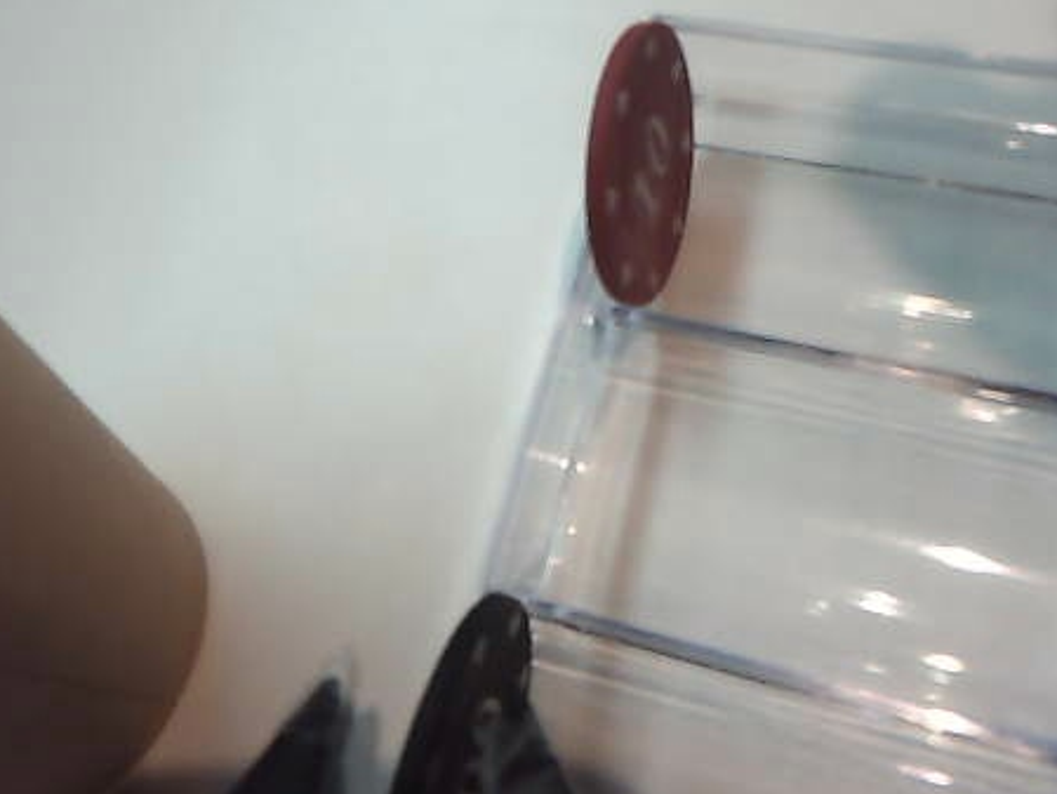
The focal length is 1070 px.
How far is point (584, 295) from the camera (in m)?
0.161
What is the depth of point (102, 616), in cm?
11.5
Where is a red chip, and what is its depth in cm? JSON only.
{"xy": [639, 161], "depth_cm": 13.9}
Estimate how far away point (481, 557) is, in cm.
14.5
